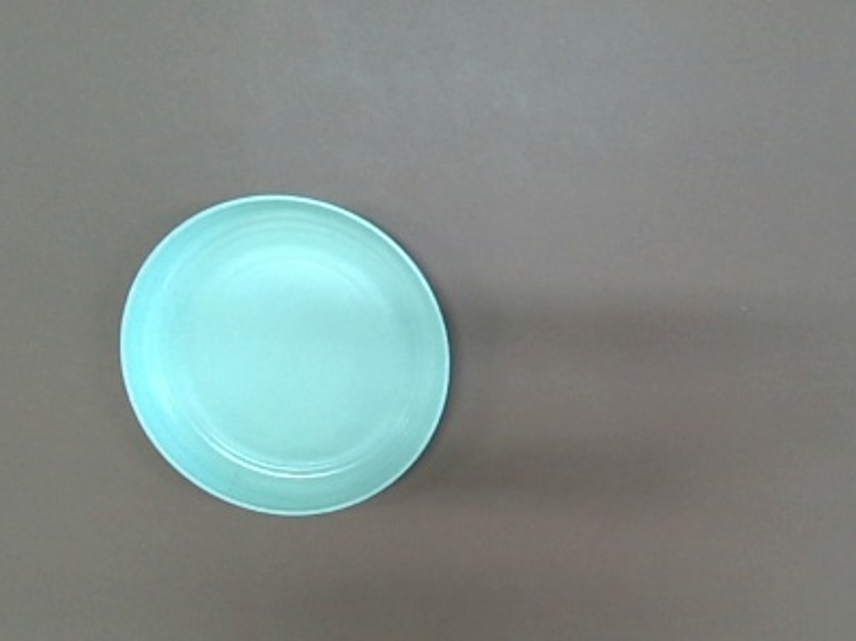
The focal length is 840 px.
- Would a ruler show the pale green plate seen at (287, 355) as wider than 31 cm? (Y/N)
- N
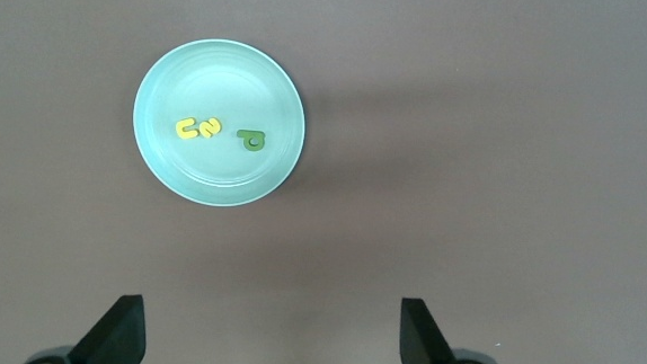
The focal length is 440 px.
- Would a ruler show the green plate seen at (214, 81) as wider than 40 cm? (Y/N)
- N
